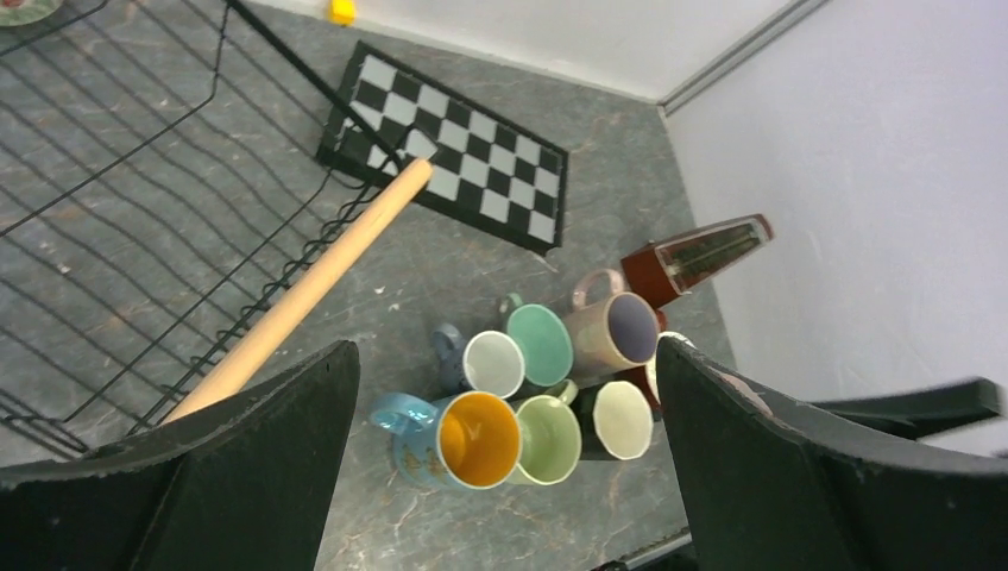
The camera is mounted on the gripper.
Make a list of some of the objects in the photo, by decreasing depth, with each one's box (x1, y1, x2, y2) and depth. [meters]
1. checkered board: [317, 43, 568, 253], 0.655 m
2. beige mug: [563, 269, 660, 376], 0.630 m
3. light green mug: [499, 293, 574, 388], 0.620 m
4. light green mug: [506, 383, 582, 487], 0.565 m
5. black mug: [547, 379, 654, 460], 0.551 m
6. blue mug: [431, 324, 525, 399], 0.532 m
7. blue mug: [370, 391, 522, 490], 0.524 m
8. yellow object: [439, 393, 521, 487], 0.512 m
9. black wire dish rack: [0, 0, 409, 466], 0.475 m
10. yellow object: [163, 159, 433, 422], 0.294 m

